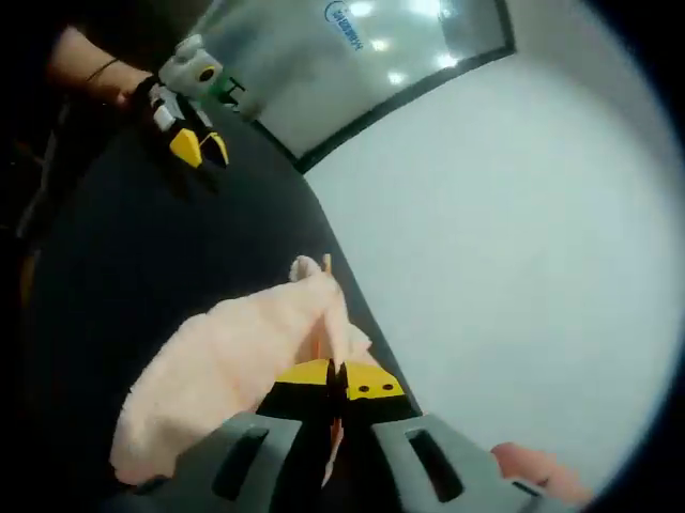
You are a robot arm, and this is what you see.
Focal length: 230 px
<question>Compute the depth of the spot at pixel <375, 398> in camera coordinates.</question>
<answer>7.5 cm or so.</answer>
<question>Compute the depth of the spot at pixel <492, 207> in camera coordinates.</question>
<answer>57.1 cm or so.</answer>
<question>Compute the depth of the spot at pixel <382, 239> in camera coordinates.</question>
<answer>73.7 cm or so.</answer>
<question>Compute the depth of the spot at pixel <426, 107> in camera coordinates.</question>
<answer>82.6 cm or so.</answer>
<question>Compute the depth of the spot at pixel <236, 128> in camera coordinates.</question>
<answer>54.6 cm or so.</answer>
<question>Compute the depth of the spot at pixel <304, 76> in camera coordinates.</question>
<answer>65.7 cm or so.</answer>
